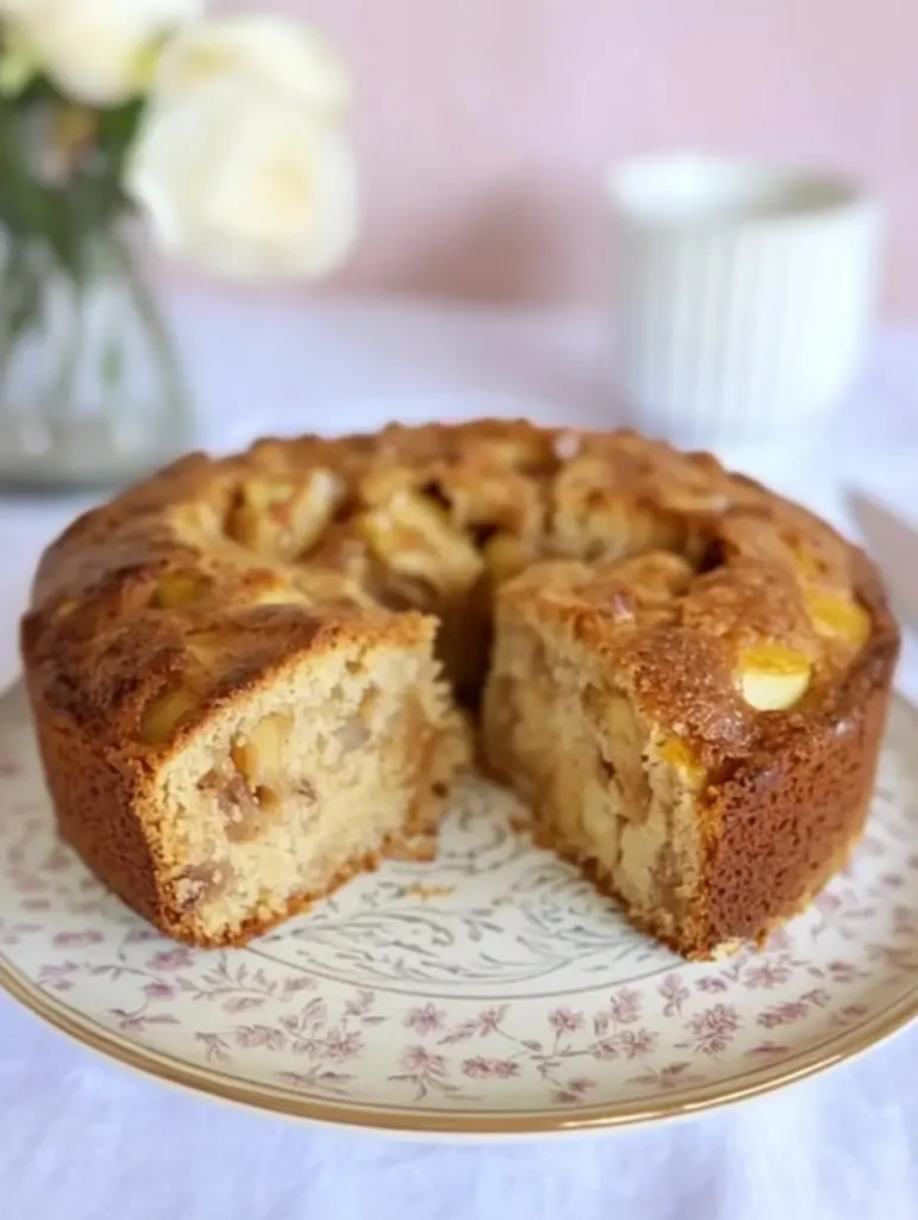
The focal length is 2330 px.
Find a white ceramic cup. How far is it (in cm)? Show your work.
Location: (738, 294)
Opposite edges: (729, 441), (749, 162)
Span in pixels = sqrt((749 - 729)^2 + (441 - 162)^2) = 280 px
Physical span ≈ 9.0 cm
Distance from the camera = focal length * physical span / span in pixels = 2330 * 9.0 / 280 = 74.9 cm
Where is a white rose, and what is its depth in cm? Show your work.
Location: (247, 181)
Opposite edges: (139, 135), (354, 226)
Span in pixels = sqrt((354 - 139)^2 + (226 - 135)^2) = 233 px
Physical span ≈ 6.9 cm
Distance from the camera = focal length * physical span / span in pixels = 2330 * 6.9 / 233 = 69.0 cm
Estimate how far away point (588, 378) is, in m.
0.839
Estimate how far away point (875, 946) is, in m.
0.539
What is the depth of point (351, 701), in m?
0.578
